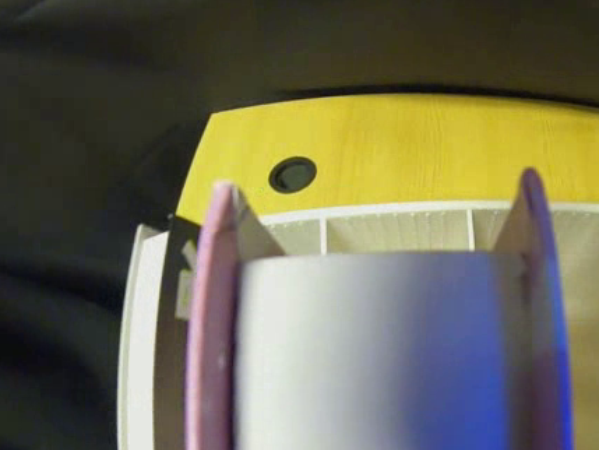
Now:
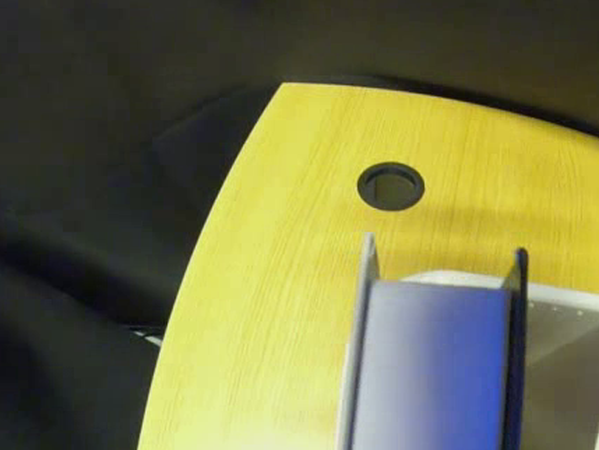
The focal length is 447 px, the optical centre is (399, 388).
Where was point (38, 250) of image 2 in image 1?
[61, 271]
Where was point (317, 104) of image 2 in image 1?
[239, 124]
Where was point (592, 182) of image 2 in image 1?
[457, 132]
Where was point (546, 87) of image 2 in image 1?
[389, 70]
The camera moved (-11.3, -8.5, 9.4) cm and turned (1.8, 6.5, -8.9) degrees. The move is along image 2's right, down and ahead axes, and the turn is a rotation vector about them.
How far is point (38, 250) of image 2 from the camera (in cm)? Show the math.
Same point in image 1: (61, 271)
Lens distortion: too large to triangulate
Estimated depth ≈ 35.6 cm
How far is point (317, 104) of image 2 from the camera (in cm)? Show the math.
Same point in image 1: (239, 124)
Lens distortion: too large to triangulate
Estimated depth ≈ 33.0 cm
